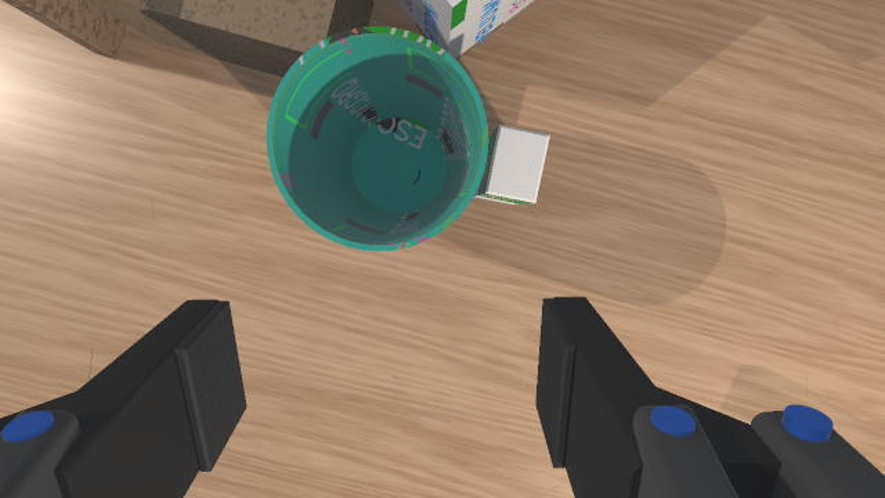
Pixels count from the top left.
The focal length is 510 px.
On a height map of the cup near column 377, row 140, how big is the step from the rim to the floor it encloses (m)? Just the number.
0.082

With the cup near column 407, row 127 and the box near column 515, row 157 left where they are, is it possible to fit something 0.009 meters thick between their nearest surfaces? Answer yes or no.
no

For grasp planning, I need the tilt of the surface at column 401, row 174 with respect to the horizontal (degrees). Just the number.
0

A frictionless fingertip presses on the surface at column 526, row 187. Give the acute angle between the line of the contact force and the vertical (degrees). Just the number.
0

